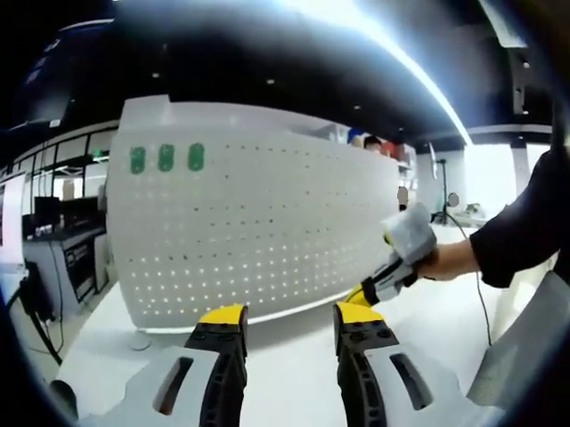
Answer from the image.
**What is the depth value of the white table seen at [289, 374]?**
20.2 centimetres

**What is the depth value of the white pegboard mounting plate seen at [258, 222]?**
32.6 centimetres

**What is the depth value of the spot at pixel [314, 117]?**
312.2 centimetres

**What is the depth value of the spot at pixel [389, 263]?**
27.3 centimetres

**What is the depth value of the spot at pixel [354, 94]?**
242.4 centimetres

